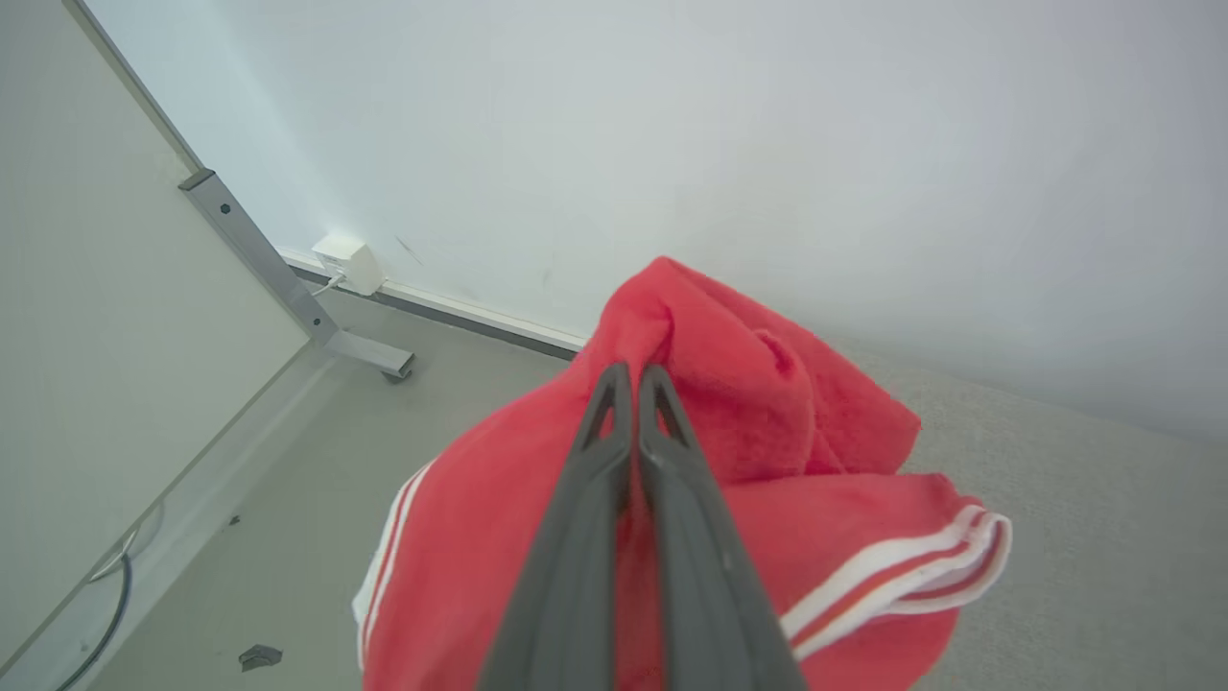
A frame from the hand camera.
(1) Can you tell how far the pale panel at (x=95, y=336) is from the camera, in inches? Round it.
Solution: 21 inches
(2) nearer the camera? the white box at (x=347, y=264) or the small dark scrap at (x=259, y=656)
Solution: the small dark scrap
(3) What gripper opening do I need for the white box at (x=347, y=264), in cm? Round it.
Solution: 12 centimetres
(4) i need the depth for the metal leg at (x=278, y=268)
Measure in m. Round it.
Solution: 0.70 metres
